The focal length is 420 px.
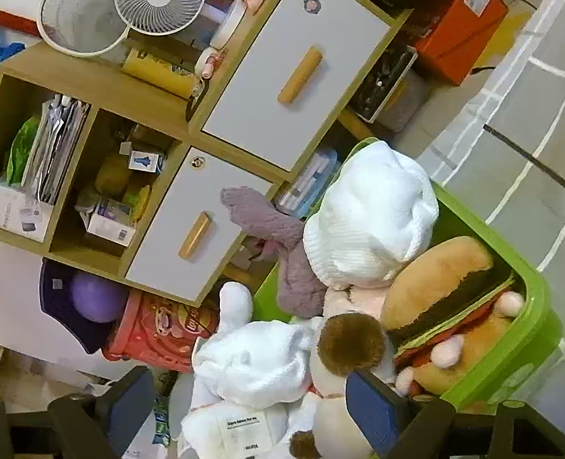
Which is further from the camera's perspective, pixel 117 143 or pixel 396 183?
pixel 117 143

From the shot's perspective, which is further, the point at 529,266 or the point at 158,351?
the point at 158,351

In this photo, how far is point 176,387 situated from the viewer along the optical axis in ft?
4.710

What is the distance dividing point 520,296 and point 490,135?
0.550 feet

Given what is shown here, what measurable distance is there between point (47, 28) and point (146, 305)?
30.12 inches

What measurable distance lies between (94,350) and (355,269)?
3.456 feet

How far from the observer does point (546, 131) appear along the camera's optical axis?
0.238m

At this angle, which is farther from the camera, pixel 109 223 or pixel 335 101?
pixel 109 223

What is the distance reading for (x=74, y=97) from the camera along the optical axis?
665 millimetres

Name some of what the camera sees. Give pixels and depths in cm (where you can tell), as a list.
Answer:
- green bin (536,327): 15.2 cm
- burger toy (441,287): 18.3 cm
- paper tag (245,427): 26.6 cm
- dog toy (349,366)

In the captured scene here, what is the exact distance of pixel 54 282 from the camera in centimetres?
94.3

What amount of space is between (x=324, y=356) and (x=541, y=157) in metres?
0.195

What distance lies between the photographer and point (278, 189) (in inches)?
34.77

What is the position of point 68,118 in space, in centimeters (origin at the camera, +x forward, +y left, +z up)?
(66.8, 38.1, 21.2)

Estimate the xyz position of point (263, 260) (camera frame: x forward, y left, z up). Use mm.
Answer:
(1067, 48, -79)

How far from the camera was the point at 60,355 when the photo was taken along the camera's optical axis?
1385 mm

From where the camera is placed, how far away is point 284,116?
772mm

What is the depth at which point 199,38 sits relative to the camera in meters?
0.867
